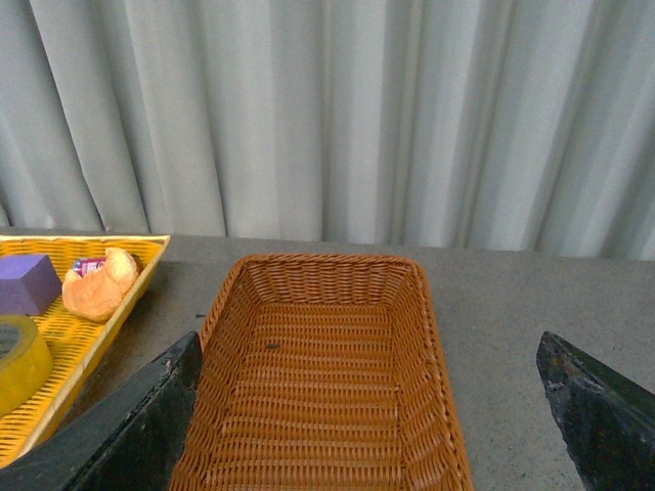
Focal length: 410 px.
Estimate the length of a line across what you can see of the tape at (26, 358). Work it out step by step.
Physical size ≈ 9.3 cm
Edge pixels: (26, 316), (26, 400)
Size in the image = 400 - 316 = 84 px
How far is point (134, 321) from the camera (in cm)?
53.3
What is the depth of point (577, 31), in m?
0.511
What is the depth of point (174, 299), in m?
0.573
